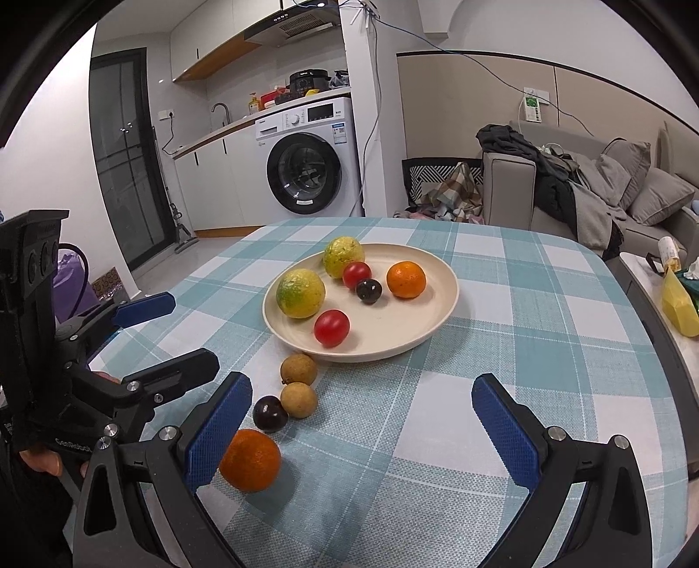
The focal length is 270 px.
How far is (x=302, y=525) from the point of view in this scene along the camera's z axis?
11.6 centimetres

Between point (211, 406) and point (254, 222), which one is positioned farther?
point (254, 222)

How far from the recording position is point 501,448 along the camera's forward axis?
0.075 metres

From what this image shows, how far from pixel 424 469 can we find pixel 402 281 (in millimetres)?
183

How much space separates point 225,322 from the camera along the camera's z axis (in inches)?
11.79

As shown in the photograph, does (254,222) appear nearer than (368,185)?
No

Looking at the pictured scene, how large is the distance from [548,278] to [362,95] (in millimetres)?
1316

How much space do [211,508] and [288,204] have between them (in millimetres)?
1637

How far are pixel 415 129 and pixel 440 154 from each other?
252mm

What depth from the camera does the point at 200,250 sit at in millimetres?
1996

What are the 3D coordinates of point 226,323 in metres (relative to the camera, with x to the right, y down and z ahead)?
(-0.166, 0.027, 0.298)

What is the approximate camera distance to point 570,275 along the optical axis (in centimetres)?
29.5

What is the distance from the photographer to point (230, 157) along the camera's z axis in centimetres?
158.7

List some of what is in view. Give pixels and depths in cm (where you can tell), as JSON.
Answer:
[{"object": "orange", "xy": [250, 460], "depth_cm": 12.1}, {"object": "cream plate", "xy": [441, 315]}, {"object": "dark plum", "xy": [270, 413], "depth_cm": 15.9}]

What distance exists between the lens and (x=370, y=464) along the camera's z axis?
0.490ft

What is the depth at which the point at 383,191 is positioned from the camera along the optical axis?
1.384 metres

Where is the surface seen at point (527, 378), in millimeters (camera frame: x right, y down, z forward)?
(137, 63, 183)

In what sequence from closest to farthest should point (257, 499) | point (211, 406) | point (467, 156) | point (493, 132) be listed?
point (211, 406), point (257, 499), point (493, 132), point (467, 156)
